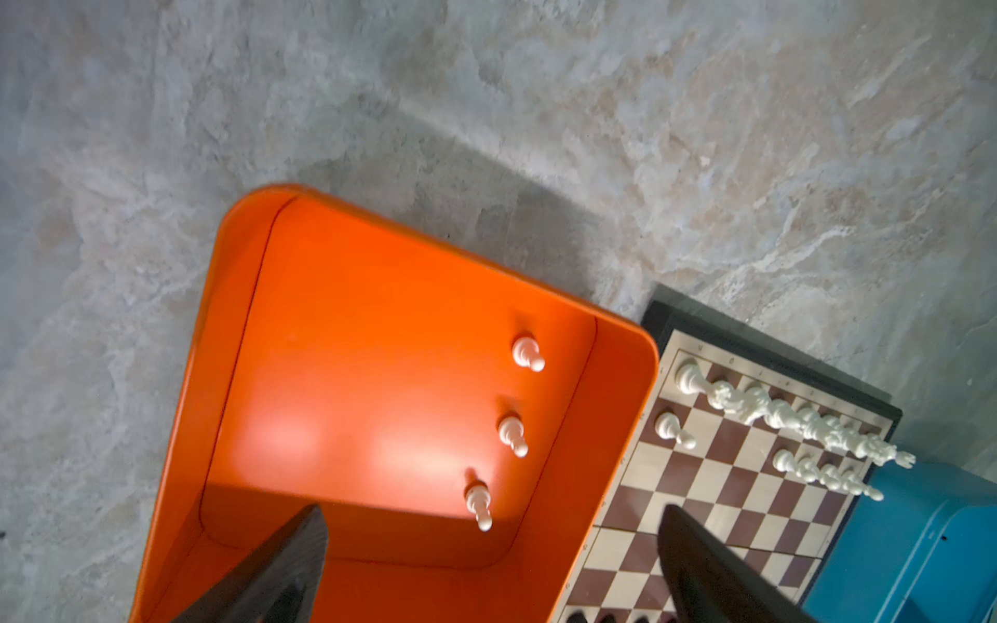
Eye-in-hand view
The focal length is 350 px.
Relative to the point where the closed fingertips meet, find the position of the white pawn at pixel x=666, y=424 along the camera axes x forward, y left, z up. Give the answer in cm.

13.2, -11.3, -1.2

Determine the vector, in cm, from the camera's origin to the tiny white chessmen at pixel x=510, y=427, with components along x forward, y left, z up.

21.0, -1.1, -6.0

